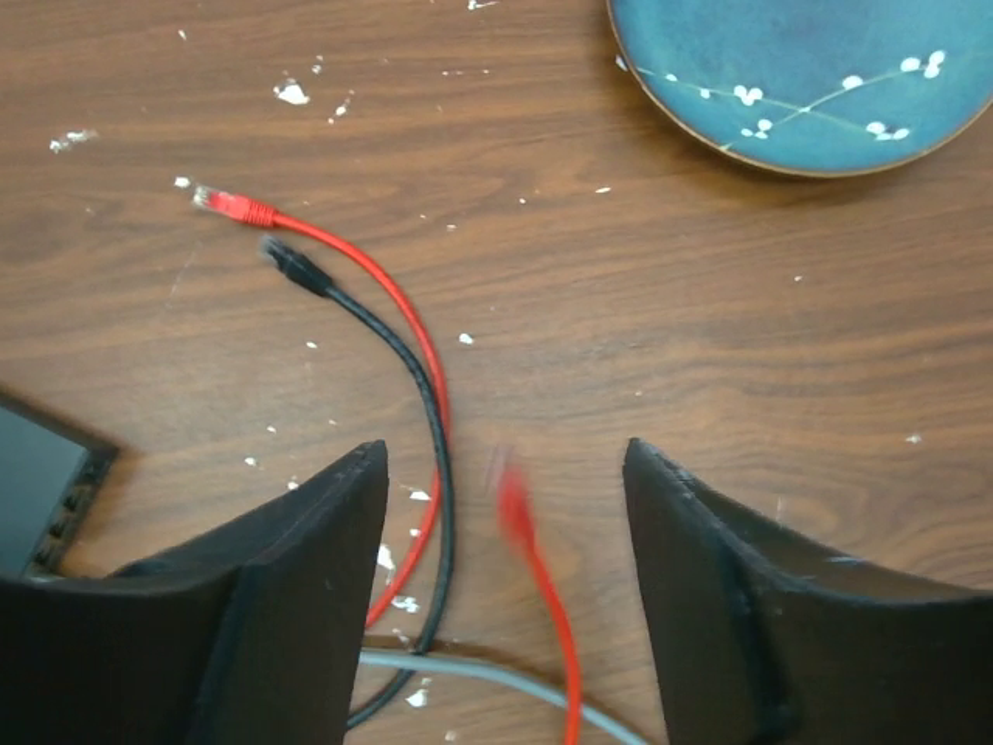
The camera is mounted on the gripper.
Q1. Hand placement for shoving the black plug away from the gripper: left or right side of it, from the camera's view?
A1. Right.

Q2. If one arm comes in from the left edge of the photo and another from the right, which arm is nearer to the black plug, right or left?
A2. Left.

